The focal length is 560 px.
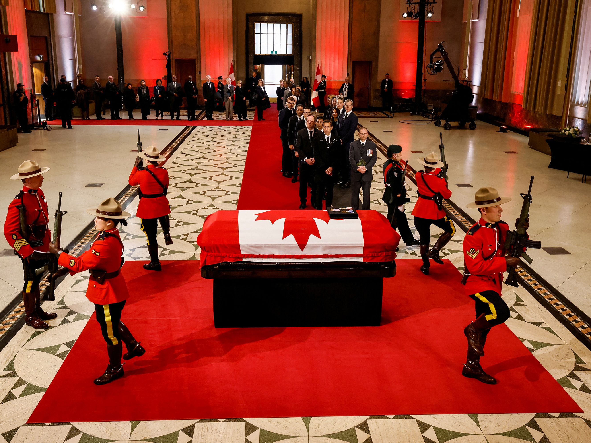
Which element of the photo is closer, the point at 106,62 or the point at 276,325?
the point at 276,325

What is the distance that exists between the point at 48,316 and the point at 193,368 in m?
1.78

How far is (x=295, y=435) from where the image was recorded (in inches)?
150

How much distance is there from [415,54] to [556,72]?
874 centimetres

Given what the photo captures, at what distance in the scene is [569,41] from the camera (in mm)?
13898

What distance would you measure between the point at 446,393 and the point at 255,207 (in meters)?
5.21

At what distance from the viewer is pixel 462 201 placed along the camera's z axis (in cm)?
940

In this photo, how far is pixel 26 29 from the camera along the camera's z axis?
17449 mm

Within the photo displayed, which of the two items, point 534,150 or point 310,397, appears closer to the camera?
point 310,397

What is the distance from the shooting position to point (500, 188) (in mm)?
10389

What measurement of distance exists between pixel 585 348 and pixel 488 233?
5.59 ft

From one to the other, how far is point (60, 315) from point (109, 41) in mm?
19286

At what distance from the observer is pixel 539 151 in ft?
46.0

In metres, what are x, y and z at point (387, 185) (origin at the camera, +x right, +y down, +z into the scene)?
(1.15, -0.45, 6.96)

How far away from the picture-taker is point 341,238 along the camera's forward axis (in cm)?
503

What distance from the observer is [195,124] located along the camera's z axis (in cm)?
1835

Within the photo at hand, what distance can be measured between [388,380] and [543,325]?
6.20 feet

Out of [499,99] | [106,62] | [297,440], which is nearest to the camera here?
[297,440]

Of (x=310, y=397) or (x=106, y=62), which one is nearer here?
(x=310, y=397)

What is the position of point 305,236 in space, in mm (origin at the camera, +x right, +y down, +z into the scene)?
(87, 138, 5021)

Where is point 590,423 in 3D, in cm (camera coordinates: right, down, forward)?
(208, 143, 396)

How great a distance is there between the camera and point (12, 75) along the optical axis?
53.4 feet

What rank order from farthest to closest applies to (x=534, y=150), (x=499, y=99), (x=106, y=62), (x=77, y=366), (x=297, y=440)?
(x=106, y=62) > (x=499, y=99) > (x=534, y=150) > (x=77, y=366) > (x=297, y=440)
